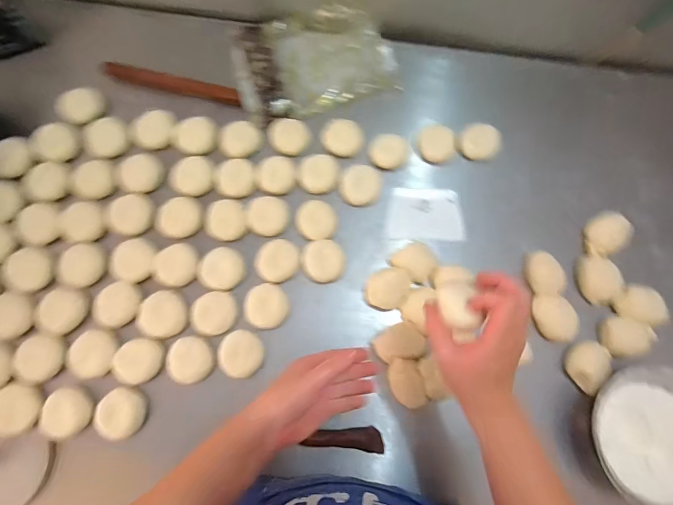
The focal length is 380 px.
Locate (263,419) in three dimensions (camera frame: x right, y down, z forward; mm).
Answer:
(-72, 164, 370)

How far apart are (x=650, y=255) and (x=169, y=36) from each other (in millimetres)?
1080

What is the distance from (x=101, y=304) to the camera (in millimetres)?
582

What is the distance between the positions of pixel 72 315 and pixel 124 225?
16.0cm

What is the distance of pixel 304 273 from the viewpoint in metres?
0.610

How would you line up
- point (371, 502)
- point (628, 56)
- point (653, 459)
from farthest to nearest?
1. point (628, 56)
2. point (653, 459)
3. point (371, 502)

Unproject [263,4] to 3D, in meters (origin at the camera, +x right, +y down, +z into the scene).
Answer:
(-0.146, -0.497, 0.753)

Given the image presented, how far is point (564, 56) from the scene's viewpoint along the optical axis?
0.715 metres

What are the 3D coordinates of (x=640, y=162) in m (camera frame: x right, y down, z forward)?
(0.596, -0.176, 0.736)

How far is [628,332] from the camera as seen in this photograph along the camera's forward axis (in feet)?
1.862

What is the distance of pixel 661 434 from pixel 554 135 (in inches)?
22.61

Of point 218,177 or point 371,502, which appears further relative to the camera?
point 218,177

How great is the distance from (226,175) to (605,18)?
2.271 feet

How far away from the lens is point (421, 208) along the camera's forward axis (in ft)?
2.108

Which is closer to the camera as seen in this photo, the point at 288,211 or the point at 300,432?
the point at 300,432

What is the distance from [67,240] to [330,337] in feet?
1.512

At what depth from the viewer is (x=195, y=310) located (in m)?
0.584

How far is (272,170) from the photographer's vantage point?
0.642 metres

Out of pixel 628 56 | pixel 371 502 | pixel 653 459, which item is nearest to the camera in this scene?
pixel 371 502

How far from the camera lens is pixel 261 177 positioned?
25.30 inches

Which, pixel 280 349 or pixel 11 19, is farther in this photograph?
pixel 11 19

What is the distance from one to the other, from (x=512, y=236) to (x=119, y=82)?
0.781m

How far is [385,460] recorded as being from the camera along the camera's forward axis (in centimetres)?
54.1
